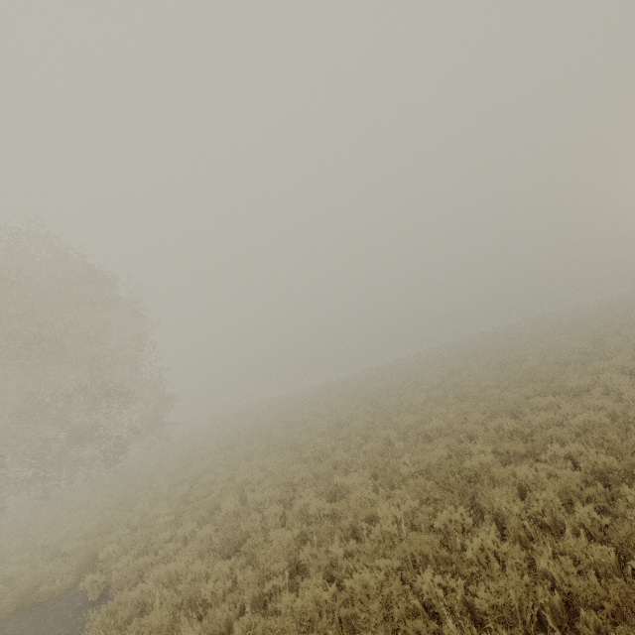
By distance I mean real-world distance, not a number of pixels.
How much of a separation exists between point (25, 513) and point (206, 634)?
69.4 feet

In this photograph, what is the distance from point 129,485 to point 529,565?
17.9 meters

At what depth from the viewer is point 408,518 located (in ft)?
21.5

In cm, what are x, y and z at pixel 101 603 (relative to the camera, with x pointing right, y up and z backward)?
(-498, -660, -732)

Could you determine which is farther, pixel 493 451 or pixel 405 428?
pixel 405 428

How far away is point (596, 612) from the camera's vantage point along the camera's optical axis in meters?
3.69

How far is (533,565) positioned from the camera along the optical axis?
15.6ft

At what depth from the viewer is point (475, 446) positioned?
27.1 feet

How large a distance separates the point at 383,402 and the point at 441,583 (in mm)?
14510

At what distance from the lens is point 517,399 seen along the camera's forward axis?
1057 centimetres

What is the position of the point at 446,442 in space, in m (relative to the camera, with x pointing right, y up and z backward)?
(3.80, -3.65, -9.31)

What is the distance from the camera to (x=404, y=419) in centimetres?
1291

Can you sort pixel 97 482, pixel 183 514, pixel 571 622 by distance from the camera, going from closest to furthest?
pixel 571 622 < pixel 183 514 < pixel 97 482

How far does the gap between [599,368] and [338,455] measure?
404 inches

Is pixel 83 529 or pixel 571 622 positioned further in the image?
pixel 83 529

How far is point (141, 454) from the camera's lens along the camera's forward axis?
28.0m

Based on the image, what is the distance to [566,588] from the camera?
12.7 feet

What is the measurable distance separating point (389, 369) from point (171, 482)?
88.4ft

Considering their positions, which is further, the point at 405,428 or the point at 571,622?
the point at 405,428

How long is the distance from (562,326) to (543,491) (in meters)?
25.7

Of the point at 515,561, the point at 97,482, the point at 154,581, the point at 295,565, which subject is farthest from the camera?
the point at 97,482

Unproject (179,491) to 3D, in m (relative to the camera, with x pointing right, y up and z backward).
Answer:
(-5.47, -6.88, -12.54)

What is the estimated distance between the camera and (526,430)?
846 centimetres
